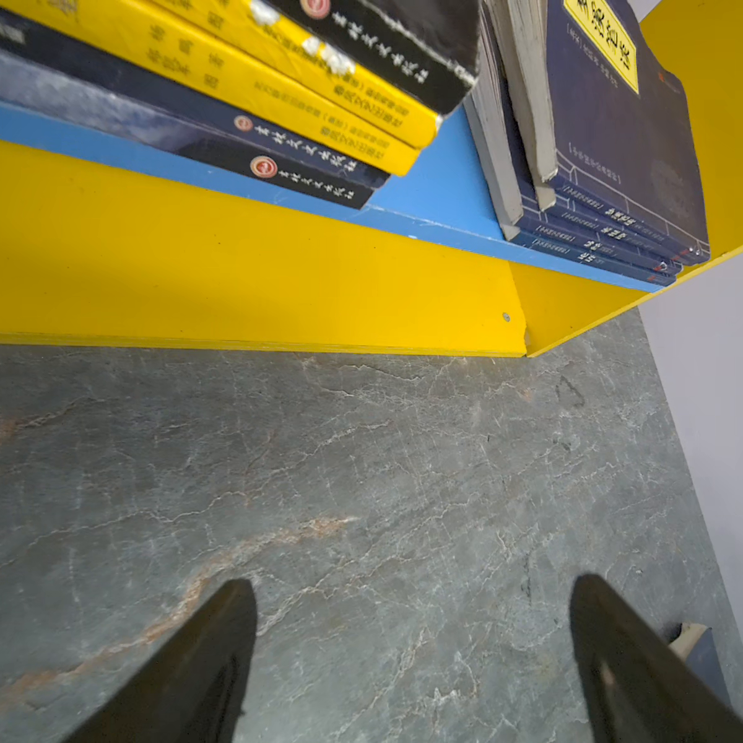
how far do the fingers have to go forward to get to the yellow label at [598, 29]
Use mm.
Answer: 217 millimetres.
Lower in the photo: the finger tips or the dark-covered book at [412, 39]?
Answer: In the photo, the finger tips appear lower than the dark-covered book at [412, 39].
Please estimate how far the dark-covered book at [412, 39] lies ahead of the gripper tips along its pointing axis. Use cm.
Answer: About 6 centimetres along the axis.
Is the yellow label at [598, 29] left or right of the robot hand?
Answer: From what I can see, right.
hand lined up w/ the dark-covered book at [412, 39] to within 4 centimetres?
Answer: No.
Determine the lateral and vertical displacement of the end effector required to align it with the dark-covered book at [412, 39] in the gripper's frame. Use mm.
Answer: You'd move 3 millimetres to the right and 108 millimetres up.
